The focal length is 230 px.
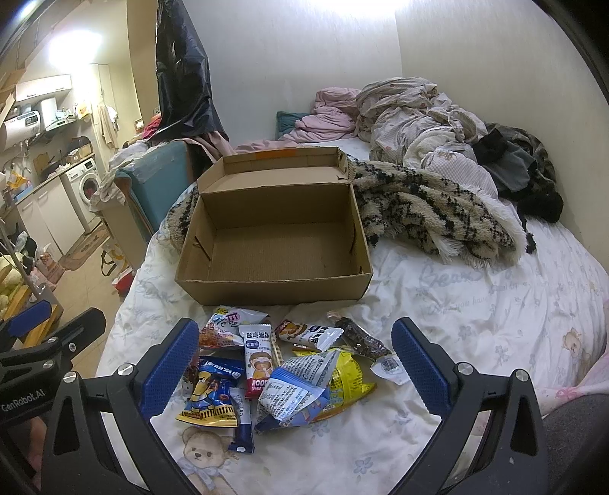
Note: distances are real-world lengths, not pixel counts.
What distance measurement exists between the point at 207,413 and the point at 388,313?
29.4 centimetres

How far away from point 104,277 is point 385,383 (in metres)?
1.773

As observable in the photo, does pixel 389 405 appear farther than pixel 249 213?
No

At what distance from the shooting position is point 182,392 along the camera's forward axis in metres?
0.241

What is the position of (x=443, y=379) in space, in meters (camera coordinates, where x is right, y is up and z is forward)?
(0.052, -0.044, 0.061)

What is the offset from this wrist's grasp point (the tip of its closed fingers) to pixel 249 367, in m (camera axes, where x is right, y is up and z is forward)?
(-0.057, -0.103, 0.131)

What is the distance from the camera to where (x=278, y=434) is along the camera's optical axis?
8.40 inches

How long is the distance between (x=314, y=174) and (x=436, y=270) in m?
0.306

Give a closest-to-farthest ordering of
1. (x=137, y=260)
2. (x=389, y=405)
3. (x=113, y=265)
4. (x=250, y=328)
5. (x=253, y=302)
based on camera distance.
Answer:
(x=389, y=405), (x=250, y=328), (x=253, y=302), (x=137, y=260), (x=113, y=265)

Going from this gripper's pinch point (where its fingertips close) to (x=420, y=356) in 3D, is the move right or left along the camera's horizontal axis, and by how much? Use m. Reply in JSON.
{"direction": "right", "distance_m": 0.050}

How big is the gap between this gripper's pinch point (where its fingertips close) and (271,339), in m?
0.197

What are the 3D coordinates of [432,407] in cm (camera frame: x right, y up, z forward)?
(5.1, -5.7, 6.2)

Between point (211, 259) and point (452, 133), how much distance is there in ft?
2.751

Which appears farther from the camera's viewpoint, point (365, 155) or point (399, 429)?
point (365, 155)

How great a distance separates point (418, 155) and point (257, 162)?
474 mm

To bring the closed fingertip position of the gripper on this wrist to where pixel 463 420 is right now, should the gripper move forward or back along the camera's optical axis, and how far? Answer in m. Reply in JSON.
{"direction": "back", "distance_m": 0.089}

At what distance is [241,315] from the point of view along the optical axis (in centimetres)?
31.7

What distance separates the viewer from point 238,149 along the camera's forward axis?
4.192ft

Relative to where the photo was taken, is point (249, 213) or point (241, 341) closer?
point (241, 341)

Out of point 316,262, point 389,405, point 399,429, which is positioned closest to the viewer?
point 399,429

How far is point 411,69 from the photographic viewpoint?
1184mm

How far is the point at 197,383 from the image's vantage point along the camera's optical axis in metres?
0.228

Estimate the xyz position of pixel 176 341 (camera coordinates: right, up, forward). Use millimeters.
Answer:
(-52, -39, 88)

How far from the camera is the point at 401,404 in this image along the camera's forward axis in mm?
219

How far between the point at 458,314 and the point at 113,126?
3739 mm

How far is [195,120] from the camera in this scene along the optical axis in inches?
34.30

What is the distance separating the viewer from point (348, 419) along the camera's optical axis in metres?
0.221
